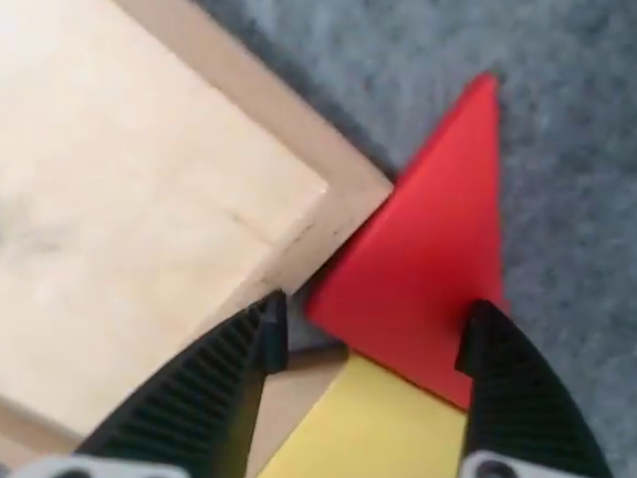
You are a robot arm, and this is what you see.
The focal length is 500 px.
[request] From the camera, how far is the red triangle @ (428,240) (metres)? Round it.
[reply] 0.12
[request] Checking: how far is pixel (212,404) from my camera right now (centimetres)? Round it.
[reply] 9
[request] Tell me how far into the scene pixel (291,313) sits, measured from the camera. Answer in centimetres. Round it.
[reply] 13
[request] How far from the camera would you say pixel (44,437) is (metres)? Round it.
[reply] 0.13
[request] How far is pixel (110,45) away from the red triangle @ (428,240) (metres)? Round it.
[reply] 0.08
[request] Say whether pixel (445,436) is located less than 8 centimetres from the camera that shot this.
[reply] no
